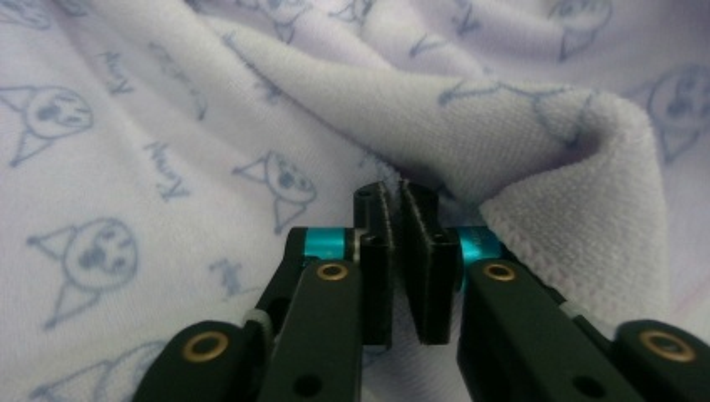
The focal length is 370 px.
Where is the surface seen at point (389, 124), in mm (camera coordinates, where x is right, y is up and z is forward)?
(11, 24, 114)

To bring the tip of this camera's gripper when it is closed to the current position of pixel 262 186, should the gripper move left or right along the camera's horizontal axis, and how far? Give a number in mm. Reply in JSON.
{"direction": "left", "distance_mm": 40}

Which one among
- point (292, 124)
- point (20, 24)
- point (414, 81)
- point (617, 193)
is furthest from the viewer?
point (20, 24)

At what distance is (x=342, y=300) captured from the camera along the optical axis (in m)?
0.06

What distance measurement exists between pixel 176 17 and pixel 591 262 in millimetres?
166

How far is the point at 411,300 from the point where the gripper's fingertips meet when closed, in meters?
0.03

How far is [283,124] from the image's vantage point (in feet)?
0.43

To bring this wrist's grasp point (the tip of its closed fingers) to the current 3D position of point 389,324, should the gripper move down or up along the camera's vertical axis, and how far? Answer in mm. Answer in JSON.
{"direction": "down", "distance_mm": 22}

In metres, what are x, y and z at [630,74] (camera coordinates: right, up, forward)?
(0.103, 0.047, 0.135)

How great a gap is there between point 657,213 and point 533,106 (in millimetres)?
34

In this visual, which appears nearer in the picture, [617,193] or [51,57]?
[617,193]

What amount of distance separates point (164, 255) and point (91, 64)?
90 millimetres

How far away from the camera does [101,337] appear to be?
103 millimetres

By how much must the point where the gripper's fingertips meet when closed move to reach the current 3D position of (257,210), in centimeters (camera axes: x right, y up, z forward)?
(-4.1, 0.3, 0.7)

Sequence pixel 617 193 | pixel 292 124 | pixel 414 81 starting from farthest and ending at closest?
pixel 292 124, pixel 414 81, pixel 617 193

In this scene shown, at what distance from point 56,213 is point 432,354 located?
126 mm

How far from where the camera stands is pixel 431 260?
80 millimetres

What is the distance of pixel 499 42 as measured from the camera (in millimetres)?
143

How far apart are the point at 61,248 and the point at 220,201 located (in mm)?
51

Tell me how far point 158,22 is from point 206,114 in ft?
0.16

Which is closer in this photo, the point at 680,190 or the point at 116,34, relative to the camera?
the point at 680,190

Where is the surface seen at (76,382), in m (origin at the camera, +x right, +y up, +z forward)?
(-0.076, -0.050, 0.099)

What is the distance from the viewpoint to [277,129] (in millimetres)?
132

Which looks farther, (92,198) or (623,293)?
(92,198)

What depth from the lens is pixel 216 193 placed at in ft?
0.41

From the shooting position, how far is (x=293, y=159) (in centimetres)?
11.3

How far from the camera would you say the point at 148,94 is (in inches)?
5.49
